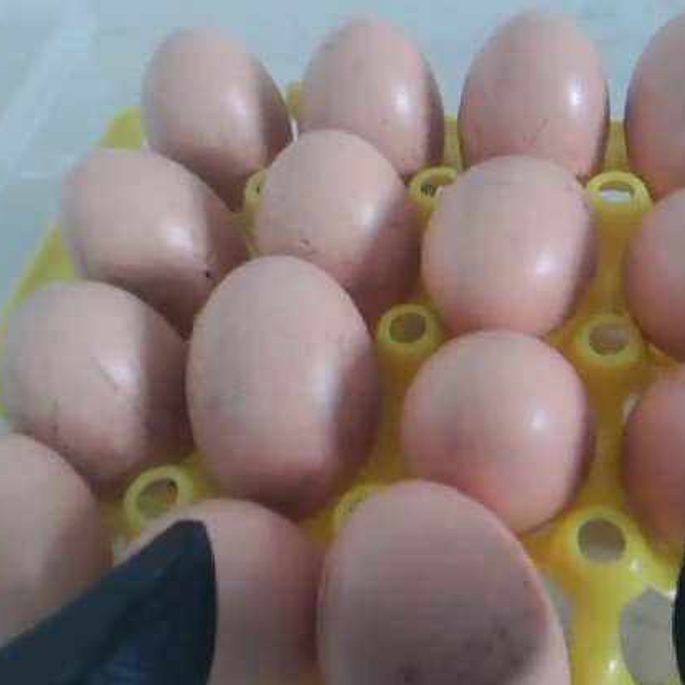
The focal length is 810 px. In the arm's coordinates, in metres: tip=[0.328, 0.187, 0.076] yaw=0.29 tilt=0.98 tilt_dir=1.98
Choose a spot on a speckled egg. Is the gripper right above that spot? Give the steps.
Speckled egg: pixel (439, 634)
Where the gripper would land: (464, 611)
Offset right in the picture ≈ -0.004 m
Offset up in the picture ≈ -0.003 m
Picture right, in the arm's axes = (cos(yaw), sin(yaw)) = (cos(0.29), sin(0.29)) = (0.958, 0.286)
Picture up, in the arm's axes = (-sin(yaw), cos(yaw)) = (-0.286, 0.958)
Move = offset right · picture right + offset up · picture up = -0.004 · (0.958, 0.286) + (-0.003) · (-0.286, 0.958) = (-0.003, -0.004) m
New position = tip + move = (0.328, 0.187) + (-0.003, -0.004) = (0.325, 0.183) m
Length of the move = √((-0.003)² + (-0.004)²) = 0.005 m
Lined up (within 0.02 m)? 0.005 < 0.02, so yes
